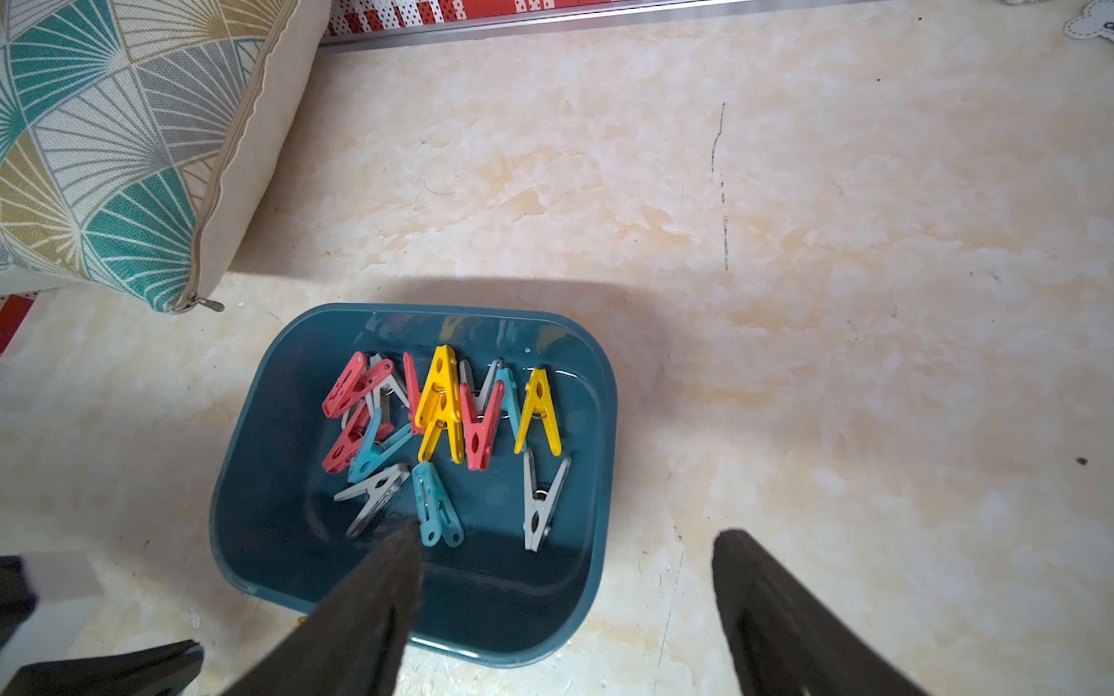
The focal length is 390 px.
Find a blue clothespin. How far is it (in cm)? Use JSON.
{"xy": [438, 520], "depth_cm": 24.9}
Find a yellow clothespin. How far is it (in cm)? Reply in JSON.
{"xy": [438, 404], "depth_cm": 27.4}
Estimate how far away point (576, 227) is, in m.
0.323
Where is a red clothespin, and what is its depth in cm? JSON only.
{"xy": [477, 428], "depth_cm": 25.6}
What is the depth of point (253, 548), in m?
0.241
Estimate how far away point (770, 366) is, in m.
0.255
